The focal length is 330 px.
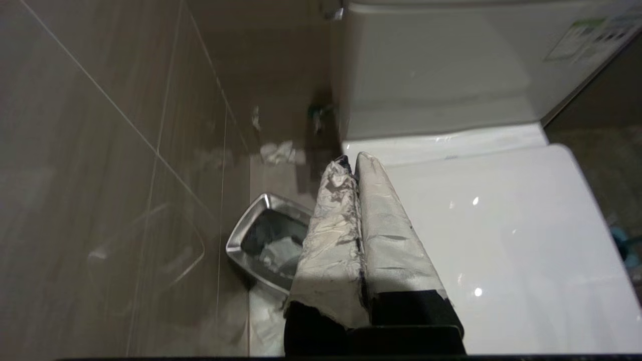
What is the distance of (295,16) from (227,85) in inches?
10.94

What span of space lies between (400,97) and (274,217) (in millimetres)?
426

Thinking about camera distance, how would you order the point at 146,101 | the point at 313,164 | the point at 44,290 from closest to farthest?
1. the point at 44,290
2. the point at 146,101
3. the point at 313,164

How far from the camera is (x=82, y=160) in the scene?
0.317 metres

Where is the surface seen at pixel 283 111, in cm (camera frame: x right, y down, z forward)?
(-12.0, -21.2, 97.2)

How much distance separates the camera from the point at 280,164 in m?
1.171

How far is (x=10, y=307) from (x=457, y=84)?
0.549 metres

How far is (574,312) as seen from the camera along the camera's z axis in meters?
0.482

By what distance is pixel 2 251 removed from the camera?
8.95 inches

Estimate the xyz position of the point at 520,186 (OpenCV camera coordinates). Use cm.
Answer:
(34.6, 0.8, 57.4)

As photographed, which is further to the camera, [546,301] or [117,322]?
[546,301]

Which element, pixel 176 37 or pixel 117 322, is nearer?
pixel 117 322

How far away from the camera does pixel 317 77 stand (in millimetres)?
859

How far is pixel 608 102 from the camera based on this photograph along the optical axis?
86.0cm

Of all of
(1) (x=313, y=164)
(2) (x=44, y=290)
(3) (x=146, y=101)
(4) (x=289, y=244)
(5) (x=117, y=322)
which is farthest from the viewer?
(1) (x=313, y=164)

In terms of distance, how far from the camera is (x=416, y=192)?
1.883ft

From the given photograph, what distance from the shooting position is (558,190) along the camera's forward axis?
56.7cm

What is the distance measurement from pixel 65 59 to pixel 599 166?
1196 millimetres

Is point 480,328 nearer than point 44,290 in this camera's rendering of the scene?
No

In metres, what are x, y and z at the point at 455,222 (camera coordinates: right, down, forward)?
(0.220, 0.067, 0.545)

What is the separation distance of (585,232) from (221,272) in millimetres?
681

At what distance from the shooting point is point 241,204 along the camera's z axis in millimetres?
975

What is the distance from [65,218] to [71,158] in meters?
0.058
